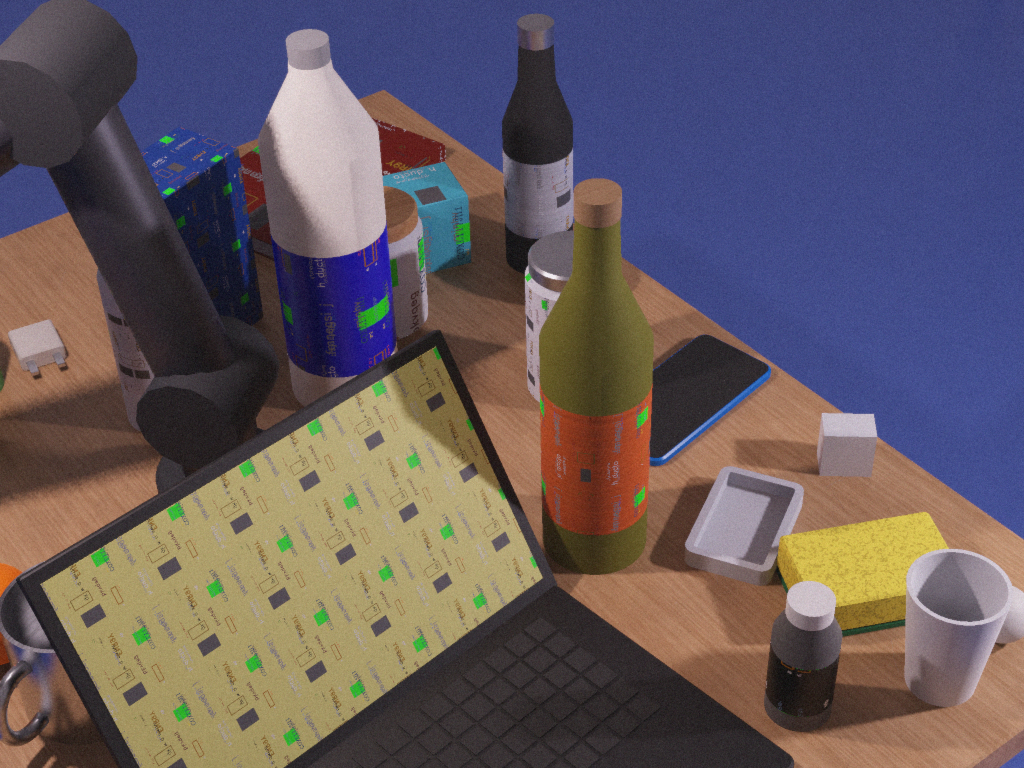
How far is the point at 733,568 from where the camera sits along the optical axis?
46.83 inches

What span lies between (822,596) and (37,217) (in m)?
2.465

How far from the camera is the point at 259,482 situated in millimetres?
1054

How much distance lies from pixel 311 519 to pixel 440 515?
3.82 inches

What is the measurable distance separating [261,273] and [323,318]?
9.20 inches

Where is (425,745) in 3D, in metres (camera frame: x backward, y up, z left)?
(-1.073, -0.231, 0.055)

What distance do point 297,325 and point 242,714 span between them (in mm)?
357

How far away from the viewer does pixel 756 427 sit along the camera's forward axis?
1320 millimetres

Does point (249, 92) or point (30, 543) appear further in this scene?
point (249, 92)

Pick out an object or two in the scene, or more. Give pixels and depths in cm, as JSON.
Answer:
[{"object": "phone", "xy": [698, 392], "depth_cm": 134.1}, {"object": "bottle", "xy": [536, 146], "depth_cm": 139.5}]

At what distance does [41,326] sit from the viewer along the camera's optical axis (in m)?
1.416

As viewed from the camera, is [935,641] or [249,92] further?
[249,92]

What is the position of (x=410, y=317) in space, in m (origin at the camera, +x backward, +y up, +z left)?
(-1.402, 0.055, 0.085)

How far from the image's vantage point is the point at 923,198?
3.181 metres

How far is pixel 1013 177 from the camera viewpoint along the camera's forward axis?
3.228 m

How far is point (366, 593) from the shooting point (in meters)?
1.093

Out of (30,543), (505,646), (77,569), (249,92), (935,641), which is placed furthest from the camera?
(249,92)

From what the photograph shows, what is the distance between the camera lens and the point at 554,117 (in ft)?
4.559
